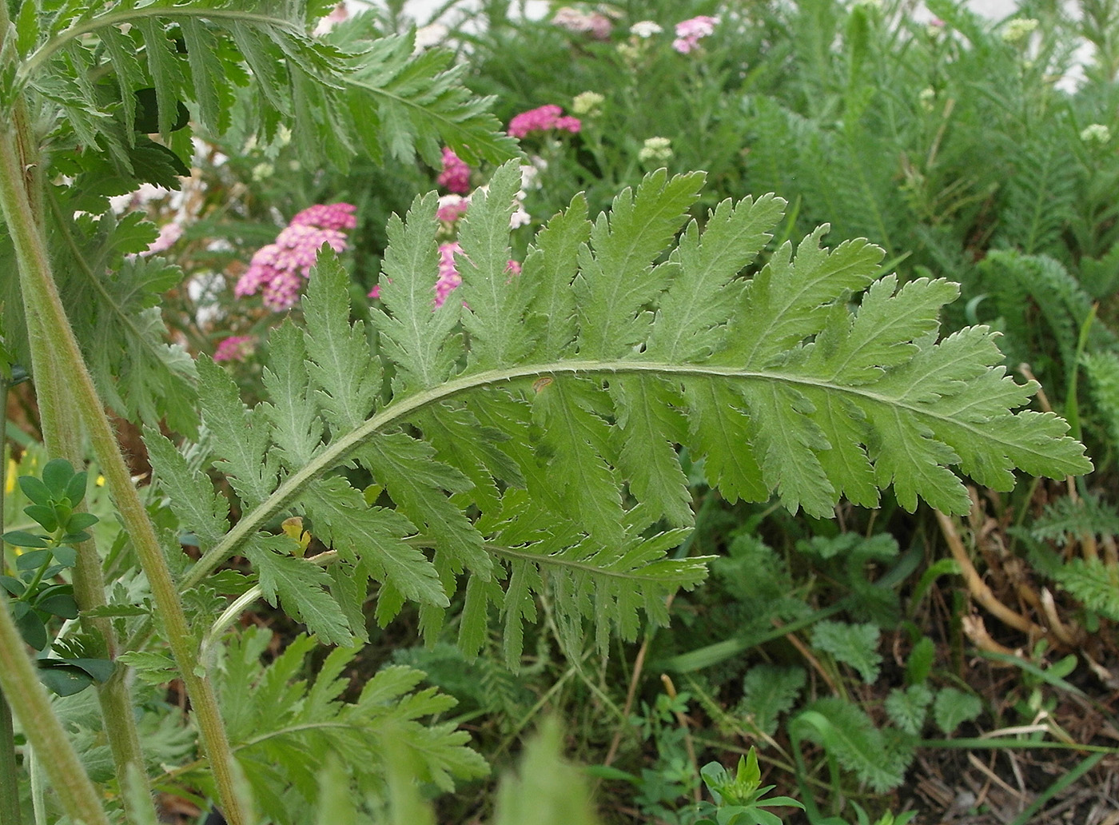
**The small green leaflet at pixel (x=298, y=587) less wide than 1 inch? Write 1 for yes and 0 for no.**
1

